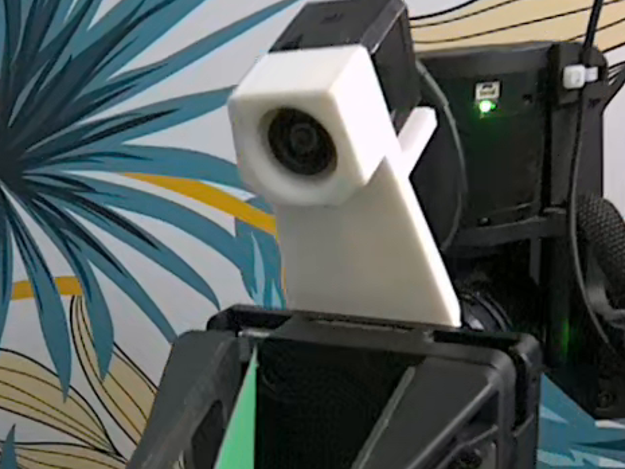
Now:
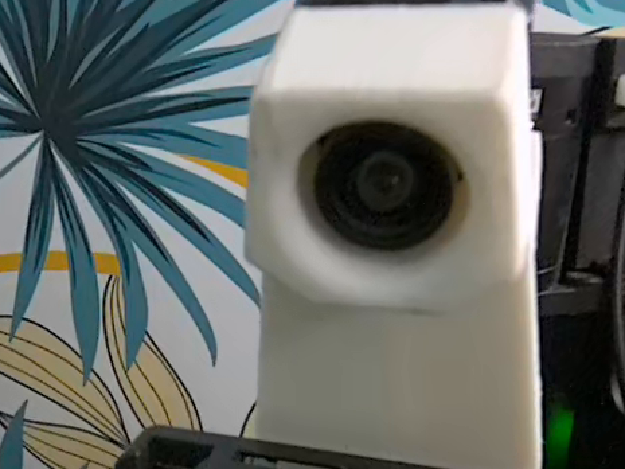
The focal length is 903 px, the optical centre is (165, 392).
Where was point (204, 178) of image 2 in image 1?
[144, 190]
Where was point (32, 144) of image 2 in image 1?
out of view
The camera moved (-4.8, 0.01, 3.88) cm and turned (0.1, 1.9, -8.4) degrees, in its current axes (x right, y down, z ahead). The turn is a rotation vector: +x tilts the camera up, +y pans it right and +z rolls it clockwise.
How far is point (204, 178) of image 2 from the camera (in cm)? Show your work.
Same point in image 1: (144, 190)
Lens distortion: small, but non-square pixels can throw off triangulation
Depth by eye: about 68.6 cm
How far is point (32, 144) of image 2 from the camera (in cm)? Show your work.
Same point in image 1: out of view, so can't triangulate
Depth by eye: about 71.6 cm
